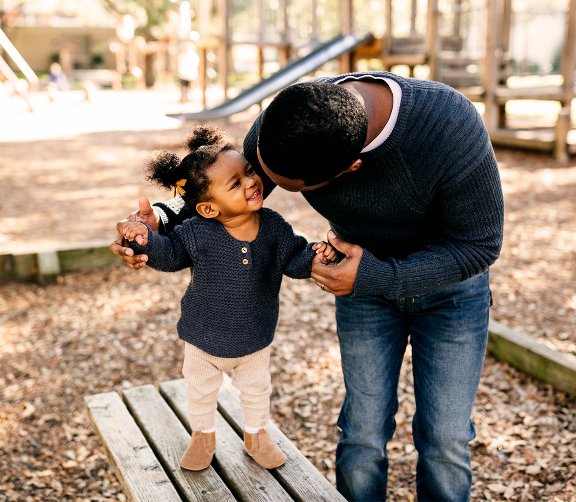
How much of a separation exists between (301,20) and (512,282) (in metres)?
12.6

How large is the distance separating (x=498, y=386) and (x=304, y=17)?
48.7 feet

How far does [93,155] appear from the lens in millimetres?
10102

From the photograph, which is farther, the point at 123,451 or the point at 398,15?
the point at 398,15

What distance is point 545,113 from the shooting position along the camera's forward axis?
14250 mm

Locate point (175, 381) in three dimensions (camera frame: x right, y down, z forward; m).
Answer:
(-0.57, 0.66, 2.95)

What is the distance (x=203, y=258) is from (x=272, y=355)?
1.83m

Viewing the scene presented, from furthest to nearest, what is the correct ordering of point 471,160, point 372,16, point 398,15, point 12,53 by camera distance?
1. point 372,16
2. point 398,15
3. point 12,53
4. point 471,160

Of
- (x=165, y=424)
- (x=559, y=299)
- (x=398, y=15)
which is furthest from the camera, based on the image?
(x=398, y=15)

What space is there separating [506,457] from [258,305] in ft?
5.21

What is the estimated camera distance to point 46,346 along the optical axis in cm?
380

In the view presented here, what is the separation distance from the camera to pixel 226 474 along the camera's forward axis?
220cm

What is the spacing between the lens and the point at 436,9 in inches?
377

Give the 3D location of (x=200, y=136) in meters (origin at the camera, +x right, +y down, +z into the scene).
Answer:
(-0.31, -0.41, 2.09)

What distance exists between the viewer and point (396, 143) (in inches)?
69.2

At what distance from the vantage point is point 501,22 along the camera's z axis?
33.6 feet

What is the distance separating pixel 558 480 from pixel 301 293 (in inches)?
90.4

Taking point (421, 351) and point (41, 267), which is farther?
point (41, 267)

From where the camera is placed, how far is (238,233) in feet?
6.70

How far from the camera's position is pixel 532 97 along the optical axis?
369 inches

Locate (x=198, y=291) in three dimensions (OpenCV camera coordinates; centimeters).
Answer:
(-32, 14, 206)

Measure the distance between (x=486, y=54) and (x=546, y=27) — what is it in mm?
4209
